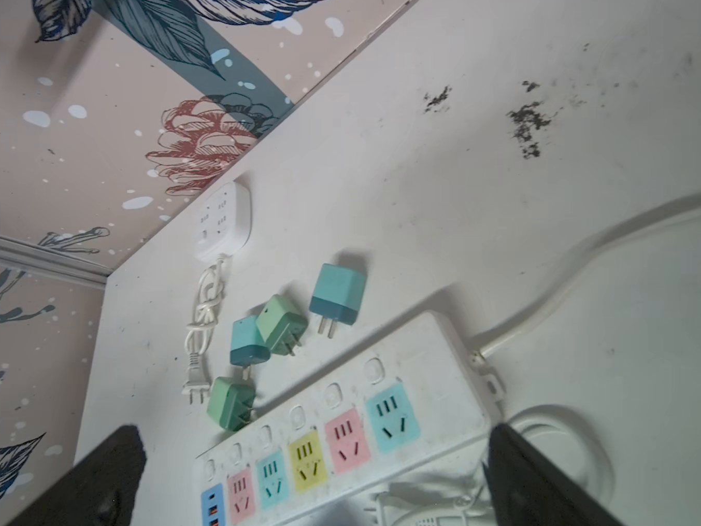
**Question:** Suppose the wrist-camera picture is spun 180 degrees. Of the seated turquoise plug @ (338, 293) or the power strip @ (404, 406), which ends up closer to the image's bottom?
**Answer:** the seated turquoise plug

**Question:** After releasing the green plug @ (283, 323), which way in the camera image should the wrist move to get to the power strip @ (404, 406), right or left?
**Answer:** right

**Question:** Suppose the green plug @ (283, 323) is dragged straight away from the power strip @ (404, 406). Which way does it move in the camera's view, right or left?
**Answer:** left

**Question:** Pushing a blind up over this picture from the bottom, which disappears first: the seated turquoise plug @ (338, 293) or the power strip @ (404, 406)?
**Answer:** the power strip

